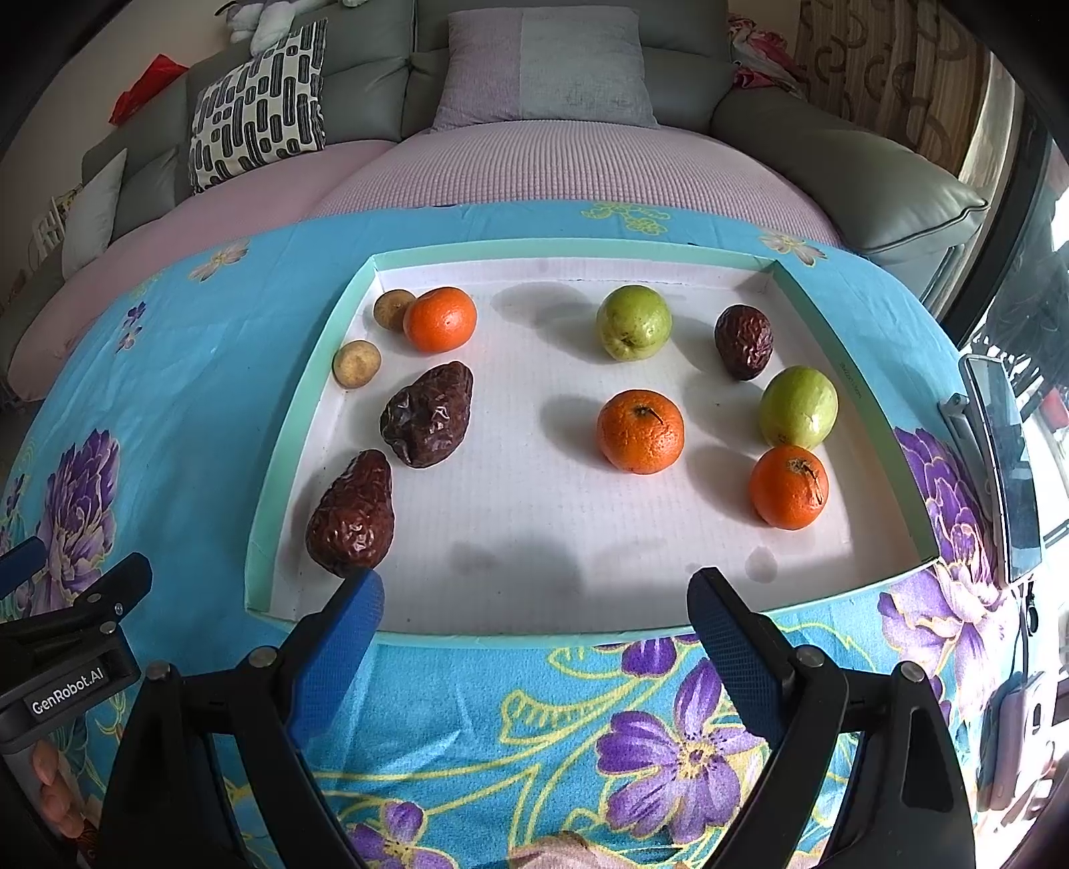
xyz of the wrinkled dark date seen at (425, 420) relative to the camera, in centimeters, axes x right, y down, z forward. -4.1, -1.5, 15.3
